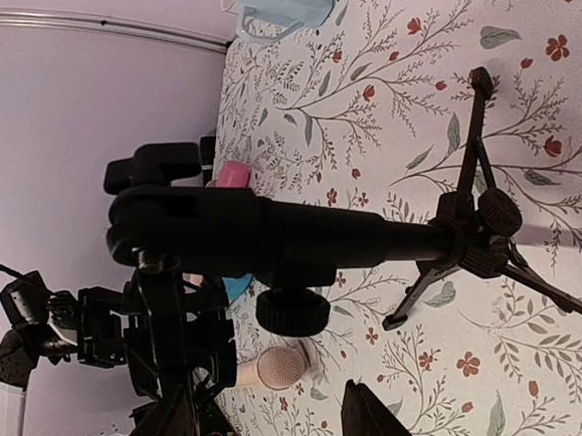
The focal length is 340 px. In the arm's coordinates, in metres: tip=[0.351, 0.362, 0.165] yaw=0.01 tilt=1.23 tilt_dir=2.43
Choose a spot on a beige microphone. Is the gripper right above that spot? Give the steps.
Beige microphone: pixel (278, 367)
Going straight down, the gripper lands at: (506, 338)
Gap right in the picture ~ -0.211 m
Gap up in the picture ~ -0.031 m
Picture right, in the arm's axes = (cos(yaw), sin(yaw)) = (cos(0.01), sin(0.01)) = (1.000, 0.010)
Picture up, in the arm's axes = (-sin(yaw), cos(yaw)) = (-0.010, 1.000)
Move = gap right * picture right + gap up * picture up = -0.211 * (1.000, 0.010) + (-0.031) * (-0.010, 1.000) = (-0.211, -0.033) m
Target = tip + move = (0.351, 0.362) + (-0.211, -0.033) = (0.140, 0.329) m
Distance to move = sqrt((-0.211)**2 + (-0.033)**2) = 0.214 m
Lined up (within 0.02 m)? 0.214 >= 0.02, so no
